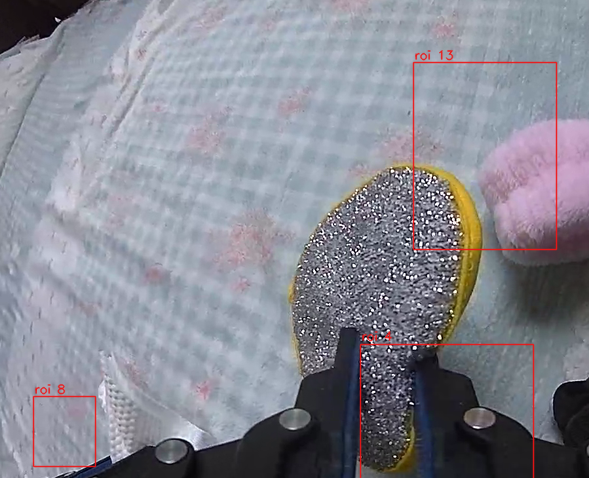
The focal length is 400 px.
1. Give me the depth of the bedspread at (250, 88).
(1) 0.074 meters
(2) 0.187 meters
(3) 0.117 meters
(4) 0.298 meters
4
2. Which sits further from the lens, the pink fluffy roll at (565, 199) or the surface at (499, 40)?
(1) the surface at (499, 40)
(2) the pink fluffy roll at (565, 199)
1
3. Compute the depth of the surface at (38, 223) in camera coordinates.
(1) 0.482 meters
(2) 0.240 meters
1
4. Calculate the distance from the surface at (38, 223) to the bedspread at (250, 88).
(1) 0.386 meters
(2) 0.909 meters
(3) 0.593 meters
1
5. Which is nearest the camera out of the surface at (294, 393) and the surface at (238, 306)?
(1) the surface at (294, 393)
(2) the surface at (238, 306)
1
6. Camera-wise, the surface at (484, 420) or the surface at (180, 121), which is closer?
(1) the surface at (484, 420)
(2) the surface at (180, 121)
1
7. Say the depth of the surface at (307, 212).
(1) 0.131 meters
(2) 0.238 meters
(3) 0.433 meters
2
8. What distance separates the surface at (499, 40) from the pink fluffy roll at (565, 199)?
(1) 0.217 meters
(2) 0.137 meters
2
